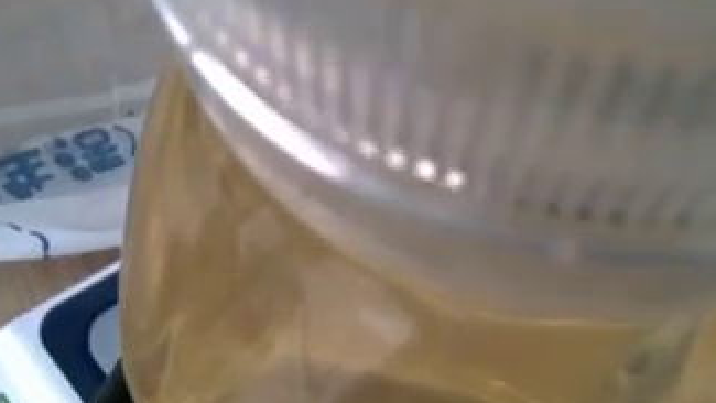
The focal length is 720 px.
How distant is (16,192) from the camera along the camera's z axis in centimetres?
31.4

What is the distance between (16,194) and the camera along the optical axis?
1.026 ft

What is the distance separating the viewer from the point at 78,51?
0.369 m

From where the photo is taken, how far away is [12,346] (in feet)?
0.787

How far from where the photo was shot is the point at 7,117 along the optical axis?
0.338 meters

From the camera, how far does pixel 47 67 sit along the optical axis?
1.175ft

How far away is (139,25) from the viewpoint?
0.389m
